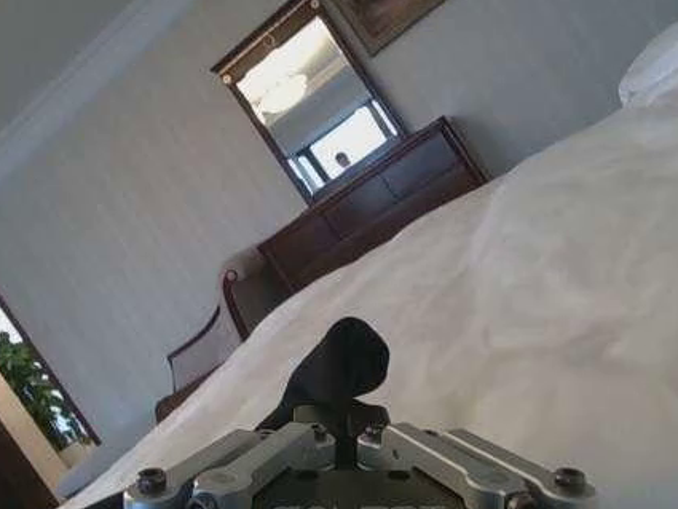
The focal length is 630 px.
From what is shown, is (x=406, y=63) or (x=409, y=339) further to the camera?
(x=406, y=63)

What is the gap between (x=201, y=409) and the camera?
78.2 centimetres

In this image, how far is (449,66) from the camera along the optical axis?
334.7 centimetres

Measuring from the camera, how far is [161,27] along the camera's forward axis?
12.064 feet

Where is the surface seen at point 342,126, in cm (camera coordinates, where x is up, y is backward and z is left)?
(71.1, -352.1, -1.5)

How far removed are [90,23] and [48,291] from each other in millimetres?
1843

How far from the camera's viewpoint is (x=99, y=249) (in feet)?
13.374

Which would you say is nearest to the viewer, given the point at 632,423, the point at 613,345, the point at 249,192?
the point at 632,423

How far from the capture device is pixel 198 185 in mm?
3822

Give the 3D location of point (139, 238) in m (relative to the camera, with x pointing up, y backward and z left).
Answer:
(0.102, -3.988, 1.289)

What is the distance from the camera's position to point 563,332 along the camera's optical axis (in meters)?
0.362

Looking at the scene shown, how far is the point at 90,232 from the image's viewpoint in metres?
4.068

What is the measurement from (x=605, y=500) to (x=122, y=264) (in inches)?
163.44

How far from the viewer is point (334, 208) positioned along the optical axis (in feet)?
10.361

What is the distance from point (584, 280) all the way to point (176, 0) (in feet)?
12.116

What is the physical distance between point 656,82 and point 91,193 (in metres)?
3.573

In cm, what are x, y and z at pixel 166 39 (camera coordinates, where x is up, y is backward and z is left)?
(127.6, -368.3, 102.1)

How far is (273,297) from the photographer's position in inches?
134.55

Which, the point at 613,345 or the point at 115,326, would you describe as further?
the point at 115,326

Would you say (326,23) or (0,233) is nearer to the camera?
(326,23)

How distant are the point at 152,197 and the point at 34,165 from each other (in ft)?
2.913

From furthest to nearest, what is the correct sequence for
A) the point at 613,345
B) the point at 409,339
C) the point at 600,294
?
the point at 409,339
the point at 600,294
the point at 613,345

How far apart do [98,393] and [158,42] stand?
2409mm
